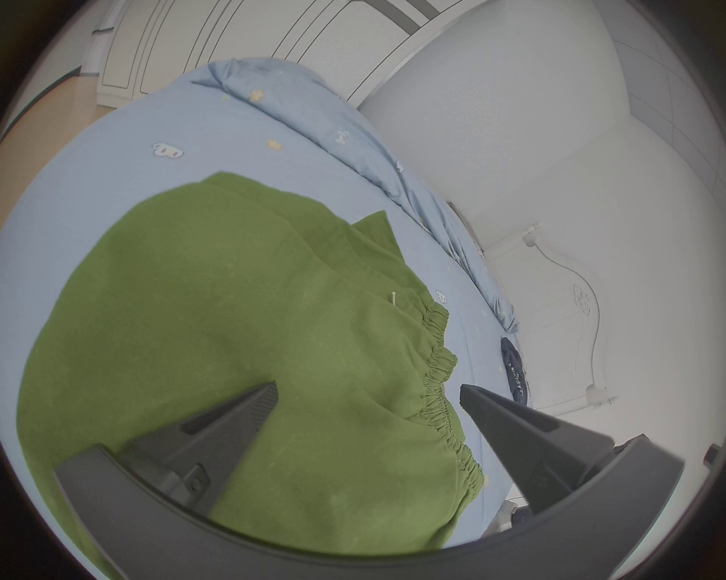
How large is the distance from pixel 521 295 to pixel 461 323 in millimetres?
1193

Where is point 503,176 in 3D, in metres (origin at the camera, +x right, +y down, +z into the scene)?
(1.308, -1.064, 1.429)

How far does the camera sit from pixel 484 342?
610 mm

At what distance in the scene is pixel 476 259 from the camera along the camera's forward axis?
784 mm

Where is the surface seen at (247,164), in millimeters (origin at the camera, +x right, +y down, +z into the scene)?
(-179, -196, 247)

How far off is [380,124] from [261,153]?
1325 millimetres

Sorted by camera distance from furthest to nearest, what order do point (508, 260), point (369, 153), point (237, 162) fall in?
point (508, 260) > point (369, 153) > point (237, 162)

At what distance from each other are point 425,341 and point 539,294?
158.7 centimetres

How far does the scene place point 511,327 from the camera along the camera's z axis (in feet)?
3.062

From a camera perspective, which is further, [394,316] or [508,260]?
[508,260]

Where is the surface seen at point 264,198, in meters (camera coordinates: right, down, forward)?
(-0.060, -0.056, 0.105)

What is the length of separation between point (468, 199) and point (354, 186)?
1.745m

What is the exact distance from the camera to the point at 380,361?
0.437 feet

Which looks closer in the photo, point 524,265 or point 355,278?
point 355,278

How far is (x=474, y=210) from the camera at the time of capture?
1.781 meters

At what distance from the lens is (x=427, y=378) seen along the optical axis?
14.7 cm

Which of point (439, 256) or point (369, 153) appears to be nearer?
point (369, 153)

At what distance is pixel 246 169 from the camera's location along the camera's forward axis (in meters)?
0.241

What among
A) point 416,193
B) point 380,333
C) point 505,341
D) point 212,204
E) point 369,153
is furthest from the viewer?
point 505,341

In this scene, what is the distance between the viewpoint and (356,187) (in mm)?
449

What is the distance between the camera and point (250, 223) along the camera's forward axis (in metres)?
0.089

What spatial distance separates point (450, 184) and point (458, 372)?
1733mm

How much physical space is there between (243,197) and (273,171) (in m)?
0.250
